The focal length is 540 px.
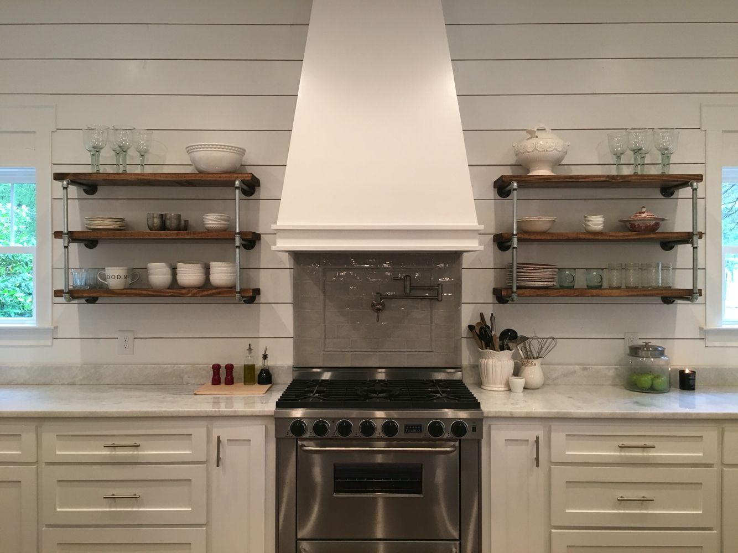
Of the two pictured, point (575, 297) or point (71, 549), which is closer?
point (71, 549)

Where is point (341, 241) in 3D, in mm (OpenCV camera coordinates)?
(-122, -154, 2396)

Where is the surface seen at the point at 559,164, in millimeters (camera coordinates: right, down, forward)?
(1036, -609, 2934)

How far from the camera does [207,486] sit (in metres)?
2.35

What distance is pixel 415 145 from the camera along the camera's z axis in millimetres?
2467

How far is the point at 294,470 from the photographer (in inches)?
91.5

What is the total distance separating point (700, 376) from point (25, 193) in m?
3.87

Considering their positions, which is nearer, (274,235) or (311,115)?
(311,115)

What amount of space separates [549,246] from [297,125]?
4.85 feet

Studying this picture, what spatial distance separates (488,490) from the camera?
7.68 feet

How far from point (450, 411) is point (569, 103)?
1.80 meters

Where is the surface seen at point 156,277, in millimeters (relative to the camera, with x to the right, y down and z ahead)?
(-1085, 4, 2758)

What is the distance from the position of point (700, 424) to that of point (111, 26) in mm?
3526

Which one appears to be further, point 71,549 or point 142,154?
point 142,154

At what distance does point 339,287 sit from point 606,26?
6.66 ft

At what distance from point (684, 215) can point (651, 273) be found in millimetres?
448

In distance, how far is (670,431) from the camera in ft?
7.64

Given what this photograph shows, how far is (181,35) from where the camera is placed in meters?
2.94

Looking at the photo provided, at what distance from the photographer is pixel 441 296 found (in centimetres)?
291

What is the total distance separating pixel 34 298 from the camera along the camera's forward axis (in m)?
2.98

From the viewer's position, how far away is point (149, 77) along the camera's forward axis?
2.95 metres
